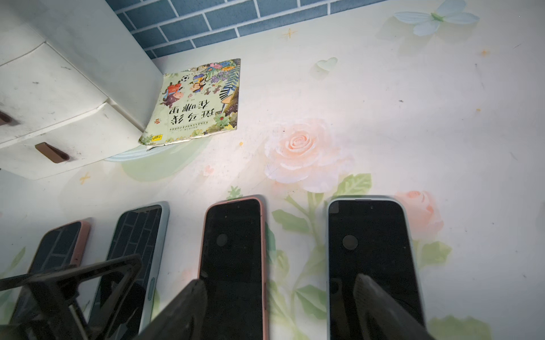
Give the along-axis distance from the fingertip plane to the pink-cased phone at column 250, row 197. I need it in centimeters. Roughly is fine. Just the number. 13
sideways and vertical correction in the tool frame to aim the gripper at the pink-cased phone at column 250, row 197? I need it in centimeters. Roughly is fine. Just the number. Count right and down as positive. -3, 4
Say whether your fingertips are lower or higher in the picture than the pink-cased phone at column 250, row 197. lower
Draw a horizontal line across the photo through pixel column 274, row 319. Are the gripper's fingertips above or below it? above
